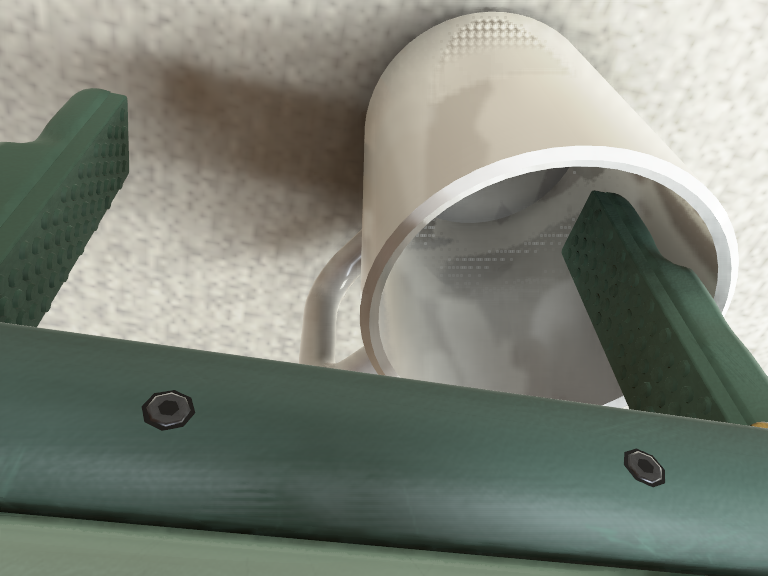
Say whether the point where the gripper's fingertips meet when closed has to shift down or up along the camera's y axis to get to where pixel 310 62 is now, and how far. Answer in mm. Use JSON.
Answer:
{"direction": "up", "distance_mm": 44}

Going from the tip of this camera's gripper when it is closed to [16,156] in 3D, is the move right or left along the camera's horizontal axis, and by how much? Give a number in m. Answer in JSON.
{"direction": "left", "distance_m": 0.059}

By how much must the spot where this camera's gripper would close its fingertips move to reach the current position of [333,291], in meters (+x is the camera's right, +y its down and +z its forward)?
(-0.012, 0.027, 0.052)

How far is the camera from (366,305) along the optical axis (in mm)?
128

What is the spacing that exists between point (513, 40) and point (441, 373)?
87mm

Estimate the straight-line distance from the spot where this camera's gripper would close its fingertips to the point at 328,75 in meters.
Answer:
0.061

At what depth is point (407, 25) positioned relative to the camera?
18.5cm

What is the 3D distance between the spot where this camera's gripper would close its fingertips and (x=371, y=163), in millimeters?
9

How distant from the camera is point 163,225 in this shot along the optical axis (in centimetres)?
22.7

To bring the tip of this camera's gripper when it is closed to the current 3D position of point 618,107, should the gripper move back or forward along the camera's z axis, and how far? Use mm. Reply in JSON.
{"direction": "back", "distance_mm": 20}

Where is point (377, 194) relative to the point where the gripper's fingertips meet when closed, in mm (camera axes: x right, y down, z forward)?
(3, 5, -12)

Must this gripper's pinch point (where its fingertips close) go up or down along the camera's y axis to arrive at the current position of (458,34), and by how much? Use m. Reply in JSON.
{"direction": "up", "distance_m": 0.043}

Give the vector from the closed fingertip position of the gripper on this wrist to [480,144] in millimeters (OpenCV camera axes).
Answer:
(23, -1, -34)

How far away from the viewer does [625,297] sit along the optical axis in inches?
5.11

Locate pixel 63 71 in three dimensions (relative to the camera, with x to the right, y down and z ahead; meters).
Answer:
(-0.099, -0.067, 0.190)

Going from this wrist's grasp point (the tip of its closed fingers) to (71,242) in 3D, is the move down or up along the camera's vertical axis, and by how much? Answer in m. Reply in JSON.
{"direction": "down", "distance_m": 0.018}

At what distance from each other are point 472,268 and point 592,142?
96mm

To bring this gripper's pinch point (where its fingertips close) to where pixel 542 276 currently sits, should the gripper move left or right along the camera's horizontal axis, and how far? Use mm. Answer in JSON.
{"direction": "right", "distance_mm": 54}

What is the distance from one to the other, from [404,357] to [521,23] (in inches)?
3.89

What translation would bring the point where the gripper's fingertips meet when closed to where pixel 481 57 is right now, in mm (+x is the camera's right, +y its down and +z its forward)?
(28, -30, -1)
